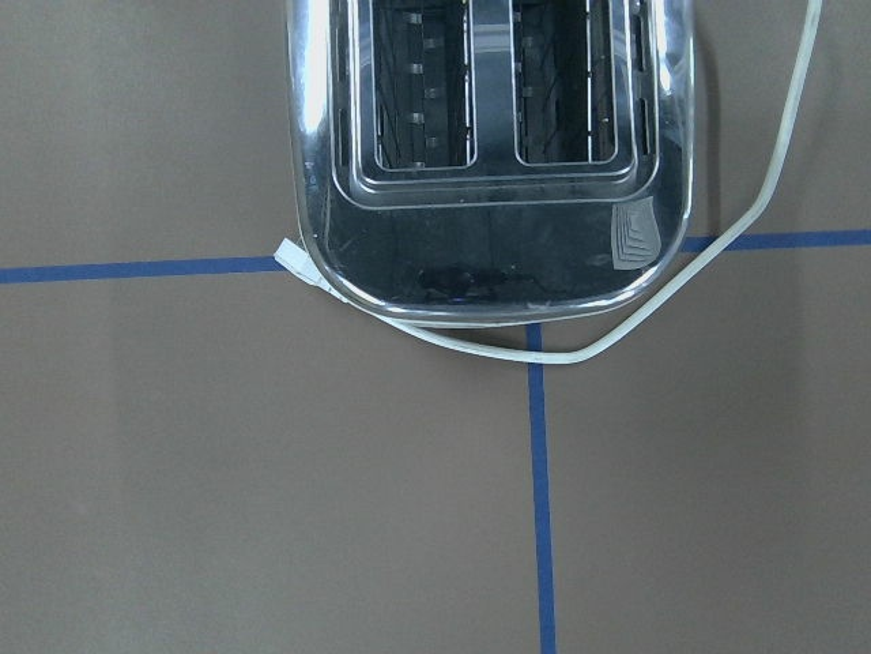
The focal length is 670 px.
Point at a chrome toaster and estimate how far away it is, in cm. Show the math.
Position in the image: (490, 149)
Edge pixels: (296, 180), (694, 180)
Span in the image = 694 − 296 = 398 px
Real span ≈ 14.5 cm
Distance from the camera = focal length × real span / span in the image = 670 × 14.5 / 398 = 24.4 cm
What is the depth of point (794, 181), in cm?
43.5
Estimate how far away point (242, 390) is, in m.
0.42
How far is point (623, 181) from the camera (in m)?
0.24
